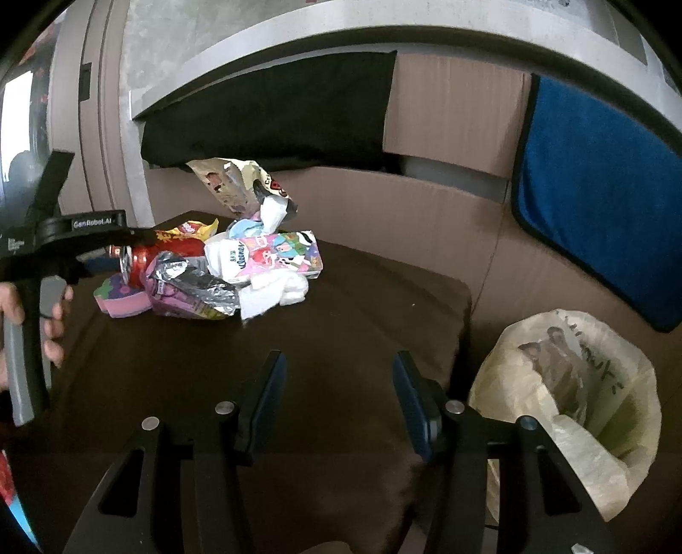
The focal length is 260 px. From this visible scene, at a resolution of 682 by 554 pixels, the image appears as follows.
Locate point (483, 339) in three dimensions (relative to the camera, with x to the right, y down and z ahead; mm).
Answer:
(201, 70, 322)

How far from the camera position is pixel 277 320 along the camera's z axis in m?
0.241

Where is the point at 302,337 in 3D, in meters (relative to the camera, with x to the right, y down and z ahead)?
(-0.032, 0.042, 0.225)

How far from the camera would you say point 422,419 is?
2.79 inches

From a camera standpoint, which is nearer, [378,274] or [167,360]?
[167,360]

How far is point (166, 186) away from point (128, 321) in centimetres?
52.8

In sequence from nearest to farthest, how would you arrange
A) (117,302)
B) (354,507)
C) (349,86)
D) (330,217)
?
1. (354,507)
2. (117,302)
3. (349,86)
4. (330,217)

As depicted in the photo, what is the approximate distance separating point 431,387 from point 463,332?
18.4cm

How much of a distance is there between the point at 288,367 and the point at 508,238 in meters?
0.264

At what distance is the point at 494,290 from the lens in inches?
11.21

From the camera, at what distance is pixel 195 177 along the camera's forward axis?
0.479 meters

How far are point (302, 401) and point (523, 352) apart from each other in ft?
0.591

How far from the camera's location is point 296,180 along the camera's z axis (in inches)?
14.03

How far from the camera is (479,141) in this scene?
212 millimetres

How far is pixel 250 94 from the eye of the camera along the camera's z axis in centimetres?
29.0

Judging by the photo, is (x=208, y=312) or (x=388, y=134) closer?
(x=208, y=312)

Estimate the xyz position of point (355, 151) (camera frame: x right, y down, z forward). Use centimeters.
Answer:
(2.0, -16.3, 28.2)

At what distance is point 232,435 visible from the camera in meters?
0.068

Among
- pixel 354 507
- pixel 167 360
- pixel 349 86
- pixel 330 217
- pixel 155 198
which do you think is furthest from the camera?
pixel 155 198

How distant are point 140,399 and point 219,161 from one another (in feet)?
0.832

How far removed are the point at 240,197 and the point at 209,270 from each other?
0.107 metres

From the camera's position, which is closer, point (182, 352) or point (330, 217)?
point (182, 352)

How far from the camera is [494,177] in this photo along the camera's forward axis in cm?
22.8
